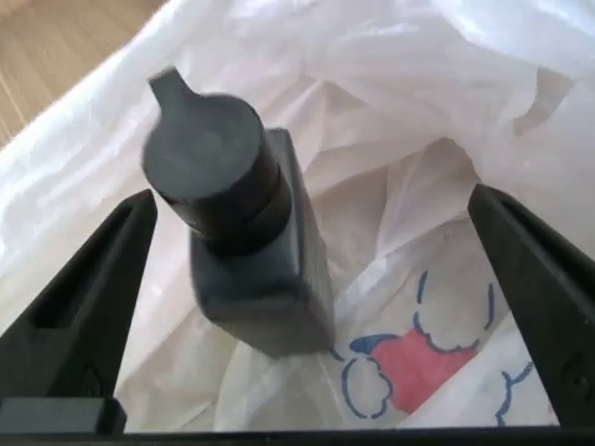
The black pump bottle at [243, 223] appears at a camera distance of 11 cm.
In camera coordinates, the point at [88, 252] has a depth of 9 cm.
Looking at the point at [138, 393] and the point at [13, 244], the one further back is the point at [138, 393].
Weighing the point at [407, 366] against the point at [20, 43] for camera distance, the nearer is the point at [407, 366].
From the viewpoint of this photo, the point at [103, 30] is 37 cm away.
